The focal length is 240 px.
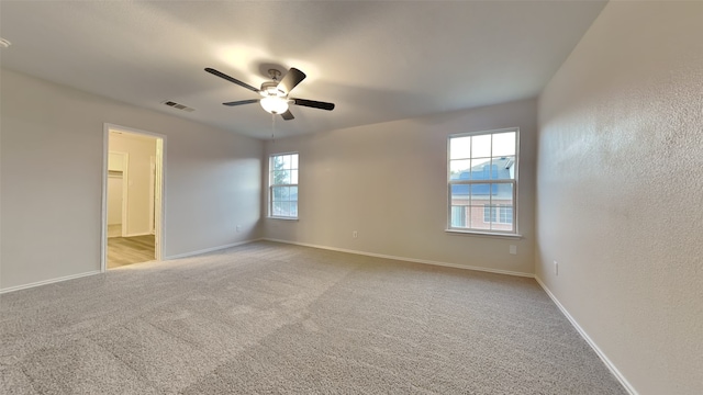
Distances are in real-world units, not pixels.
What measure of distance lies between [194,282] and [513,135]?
478 cm

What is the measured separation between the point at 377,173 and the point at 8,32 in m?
4.22

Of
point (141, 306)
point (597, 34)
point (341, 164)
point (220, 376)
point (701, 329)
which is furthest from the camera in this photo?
point (341, 164)

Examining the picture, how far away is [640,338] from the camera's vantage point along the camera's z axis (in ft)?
4.31

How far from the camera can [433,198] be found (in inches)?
152

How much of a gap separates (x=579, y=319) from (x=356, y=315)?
6.14ft

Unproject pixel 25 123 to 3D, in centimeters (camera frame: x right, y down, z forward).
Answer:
(-374, -85, 271)

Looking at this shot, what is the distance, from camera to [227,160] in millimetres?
4988

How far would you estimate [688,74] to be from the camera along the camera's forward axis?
3.54ft

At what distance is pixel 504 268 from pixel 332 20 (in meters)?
3.71

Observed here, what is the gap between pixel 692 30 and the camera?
106 cm

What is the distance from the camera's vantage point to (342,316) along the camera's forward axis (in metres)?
2.19

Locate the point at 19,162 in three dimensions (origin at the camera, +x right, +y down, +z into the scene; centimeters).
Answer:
(-377, -39, 267)

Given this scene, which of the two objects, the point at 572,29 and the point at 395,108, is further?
the point at 395,108

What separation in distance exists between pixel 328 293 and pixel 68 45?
342 centimetres

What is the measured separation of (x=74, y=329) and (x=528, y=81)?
16.5 feet

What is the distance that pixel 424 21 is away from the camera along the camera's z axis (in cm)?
180

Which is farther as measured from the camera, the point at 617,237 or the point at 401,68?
the point at 401,68

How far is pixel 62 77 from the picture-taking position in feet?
8.95

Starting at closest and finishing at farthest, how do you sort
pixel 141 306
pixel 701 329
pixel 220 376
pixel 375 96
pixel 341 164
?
pixel 701 329
pixel 220 376
pixel 141 306
pixel 375 96
pixel 341 164

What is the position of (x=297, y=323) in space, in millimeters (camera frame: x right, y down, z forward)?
(-477, 1103, 2066)

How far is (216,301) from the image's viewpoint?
246cm

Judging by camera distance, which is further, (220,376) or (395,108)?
(395,108)
